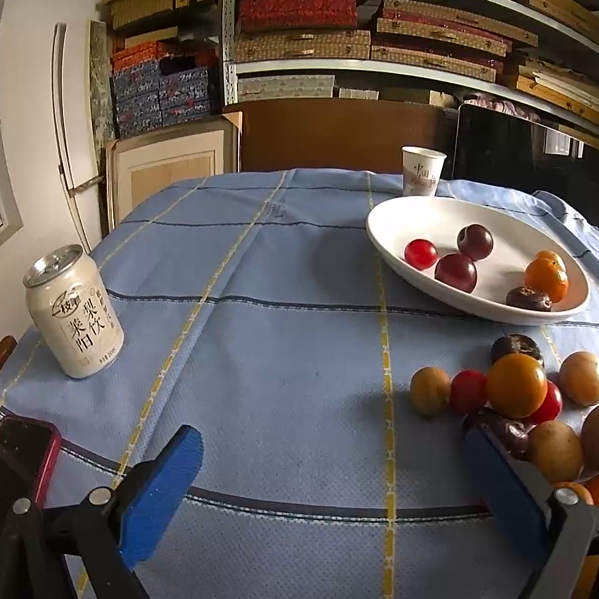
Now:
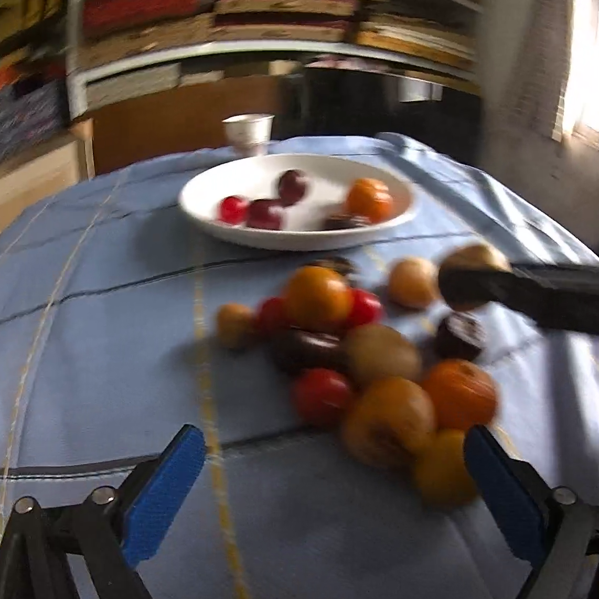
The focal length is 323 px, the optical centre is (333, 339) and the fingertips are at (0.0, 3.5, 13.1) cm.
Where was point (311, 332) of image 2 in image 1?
[506, 418]
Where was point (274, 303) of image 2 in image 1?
[471, 378]
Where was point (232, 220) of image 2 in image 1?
[422, 266]
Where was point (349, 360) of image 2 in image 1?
[533, 452]
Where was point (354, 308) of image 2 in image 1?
[545, 400]
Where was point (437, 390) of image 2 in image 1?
out of view
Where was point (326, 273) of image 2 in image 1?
[532, 361]
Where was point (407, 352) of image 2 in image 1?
[582, 456]
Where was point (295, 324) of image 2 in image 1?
[489, 404]
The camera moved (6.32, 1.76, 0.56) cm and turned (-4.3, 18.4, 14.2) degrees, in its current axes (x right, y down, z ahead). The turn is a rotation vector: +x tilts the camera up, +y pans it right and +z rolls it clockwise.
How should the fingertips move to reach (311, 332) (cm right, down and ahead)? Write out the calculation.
In image 1: (506, 418)
Lens distortion: too large to triangulate
Depth by eye ≈ 18.2 cm
Right of the camera = (x - centre x) * depth / focal length = (311 - 333) * 18.2 / 323 = -1.2 cm
Down from the camera = (y - centre y) * depth / focal length = (332 - 339) * 18.2 / 323 = -0.4 cm
Offset = (right, down, depth) - fingertips = (-1.2, -0.4, 18.2) - (0.0, 3.5, 13.1) = (-1.2, -3.9, 5.1) cm
Between the fingers? no
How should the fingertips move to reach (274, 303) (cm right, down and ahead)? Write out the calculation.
In image 1: (471, 378)
Lens distortion: too large to triangulate
Depth by eye ≈ 19.8 cm
Right of the camera = (x - centre x) * depth / focal length = (274 - 333) * 19.8 / 323 = -3.6 cm
Down from the camera = (y - centre y) * depth / focal length = (303 - 339) * 19.8 / 323 = -2.2 cm
Offset = (right, down, depth) - fingertips = (-3.6, -2.2, 19.8) - (0.0, 3.5, 13.1) = (-3.6, -5.7, 6.7) cm
Between the fingers? no
